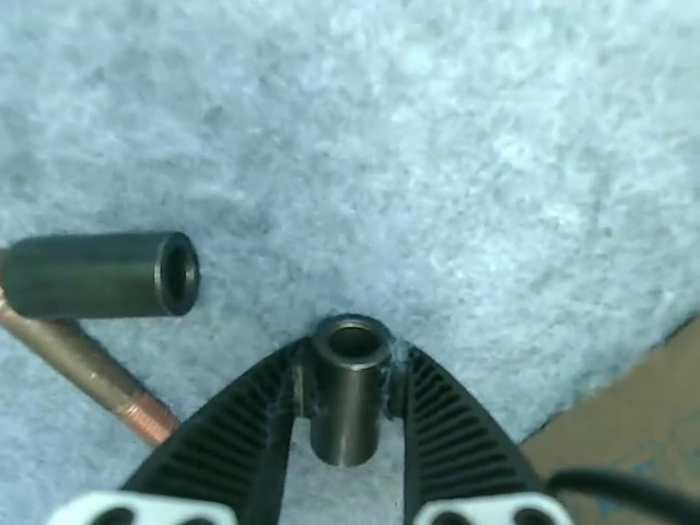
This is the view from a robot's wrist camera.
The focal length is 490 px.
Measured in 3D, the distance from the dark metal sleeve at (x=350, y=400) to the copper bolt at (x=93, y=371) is 6.3 cm.
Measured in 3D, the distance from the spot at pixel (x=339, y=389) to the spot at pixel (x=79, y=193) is 6.9 cm.
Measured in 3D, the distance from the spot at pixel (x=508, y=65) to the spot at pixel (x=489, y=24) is 0.8 cm.
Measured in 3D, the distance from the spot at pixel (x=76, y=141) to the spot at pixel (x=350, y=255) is 5.9 cm.
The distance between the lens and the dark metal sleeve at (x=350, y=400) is 10.8 cm.
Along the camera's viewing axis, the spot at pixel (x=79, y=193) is 10.4 cm out.
